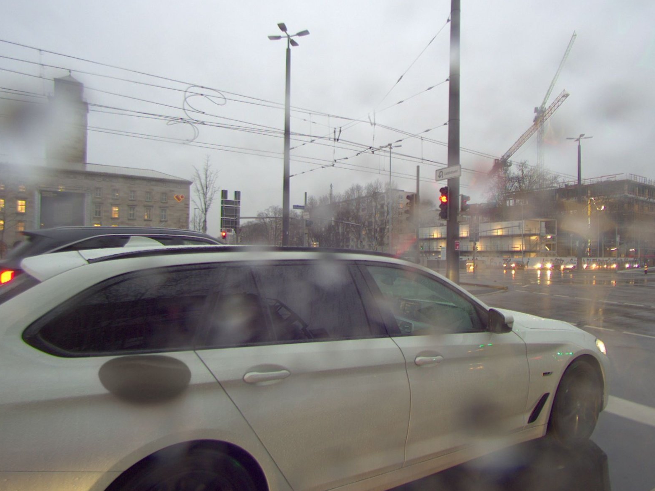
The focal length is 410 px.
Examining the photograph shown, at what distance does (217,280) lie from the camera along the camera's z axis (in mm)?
2102

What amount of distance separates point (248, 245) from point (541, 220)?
84.4 meters

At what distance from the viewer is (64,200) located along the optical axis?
47274mm

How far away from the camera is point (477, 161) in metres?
13.9

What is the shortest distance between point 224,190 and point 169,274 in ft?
137

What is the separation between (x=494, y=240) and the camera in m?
78.6

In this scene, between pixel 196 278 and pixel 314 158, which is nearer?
pixel 196 278

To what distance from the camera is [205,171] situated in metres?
21.9

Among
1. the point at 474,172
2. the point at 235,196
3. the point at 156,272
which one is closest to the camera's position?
the point at 156,272

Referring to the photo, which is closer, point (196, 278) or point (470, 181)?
point (196, 278)

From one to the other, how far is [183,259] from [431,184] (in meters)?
13.9

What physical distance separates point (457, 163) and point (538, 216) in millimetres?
70910

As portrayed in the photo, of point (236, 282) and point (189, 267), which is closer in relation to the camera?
point (189, 267)

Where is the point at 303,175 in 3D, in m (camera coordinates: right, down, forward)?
(-1.31, -3.74, 23.03)

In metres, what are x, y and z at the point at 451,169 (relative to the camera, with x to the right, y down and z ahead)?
(4.31, -2.52, 14.21)

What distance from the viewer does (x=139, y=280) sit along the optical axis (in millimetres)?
1978

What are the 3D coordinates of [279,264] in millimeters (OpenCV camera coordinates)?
(-263, 100, 2271)

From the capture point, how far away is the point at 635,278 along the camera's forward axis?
36.7m

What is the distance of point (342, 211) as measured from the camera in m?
23.3

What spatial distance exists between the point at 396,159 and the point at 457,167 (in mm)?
2129

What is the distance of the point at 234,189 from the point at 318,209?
70.7 feet

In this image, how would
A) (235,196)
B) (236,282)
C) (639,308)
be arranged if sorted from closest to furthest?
1. (236,282)
2. (639,308)
3. (235,196)

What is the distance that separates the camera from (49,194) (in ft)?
153
